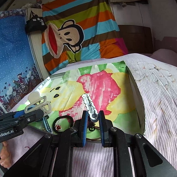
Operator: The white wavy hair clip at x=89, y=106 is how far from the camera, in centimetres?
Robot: The camera is separated from the white wavy hair clip at x=89, y=106 by 12.0 centimeters.
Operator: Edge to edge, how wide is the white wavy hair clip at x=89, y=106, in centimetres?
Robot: In reality, the white wavy hair clip at x=89, y=106 is 1.3 centimeters wide.
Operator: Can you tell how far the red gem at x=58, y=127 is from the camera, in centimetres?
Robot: The depth of the red gem at x=58, y=127 is 16.7 centimeters.
